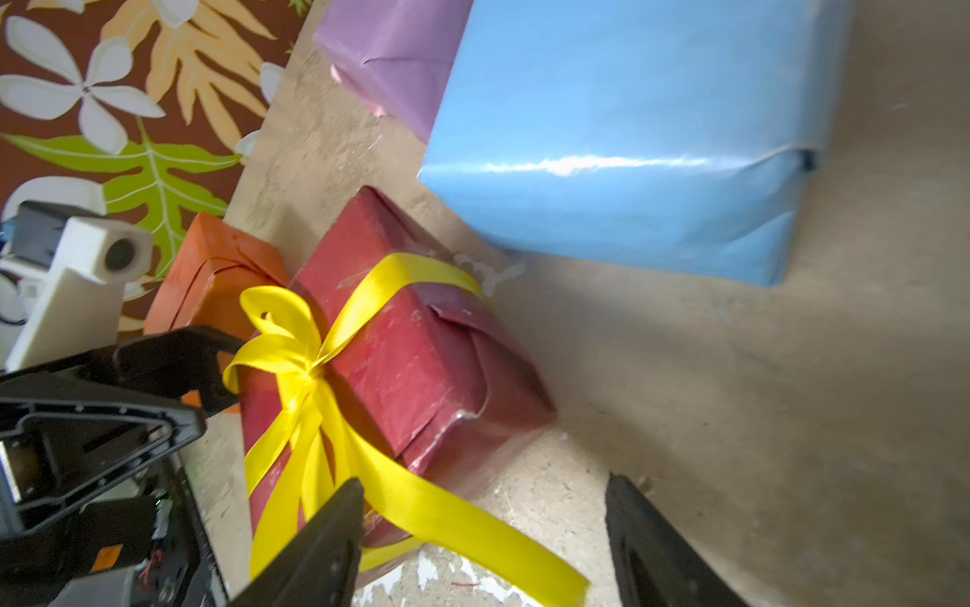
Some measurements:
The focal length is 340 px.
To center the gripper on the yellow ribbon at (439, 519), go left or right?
left
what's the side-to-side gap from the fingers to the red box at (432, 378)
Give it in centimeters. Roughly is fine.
left: 2 cm
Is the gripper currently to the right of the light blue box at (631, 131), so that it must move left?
no
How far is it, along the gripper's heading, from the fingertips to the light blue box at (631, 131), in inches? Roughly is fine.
2 in
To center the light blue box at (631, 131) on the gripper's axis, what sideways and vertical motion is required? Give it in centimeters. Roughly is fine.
right: 4 cm; up: 9 cm
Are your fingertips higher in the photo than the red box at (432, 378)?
no
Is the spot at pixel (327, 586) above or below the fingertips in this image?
below
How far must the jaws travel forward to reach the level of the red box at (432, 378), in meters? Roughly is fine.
0.03 m
